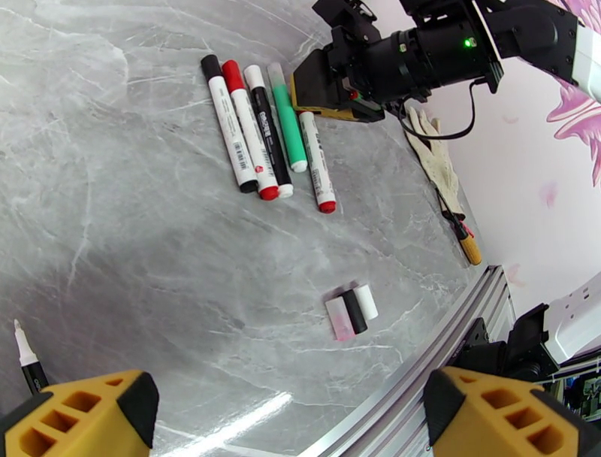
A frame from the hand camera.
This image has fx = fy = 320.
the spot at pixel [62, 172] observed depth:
167 millimeters.
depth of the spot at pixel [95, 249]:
170 millimeters.
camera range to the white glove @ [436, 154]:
462 millimeters.
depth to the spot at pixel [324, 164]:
291 millimeters.
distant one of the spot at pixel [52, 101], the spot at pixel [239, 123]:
The spot at pixel [239, 123].
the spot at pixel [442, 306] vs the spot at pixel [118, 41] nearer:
The spot at pixel [118, 41].
